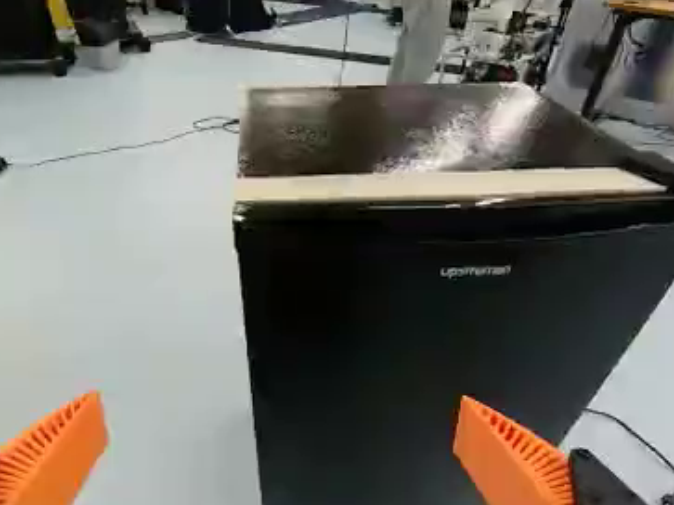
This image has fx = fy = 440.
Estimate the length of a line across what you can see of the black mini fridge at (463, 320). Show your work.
Real size ≈ 45.6 cm
Edge pixels: (246, 326), (649, 316)
Size in the image = √((649 - 246)² + (326 - 316)²) = 403 px
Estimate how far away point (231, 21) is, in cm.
544.8
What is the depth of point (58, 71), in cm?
395.1
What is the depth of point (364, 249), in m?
0.42
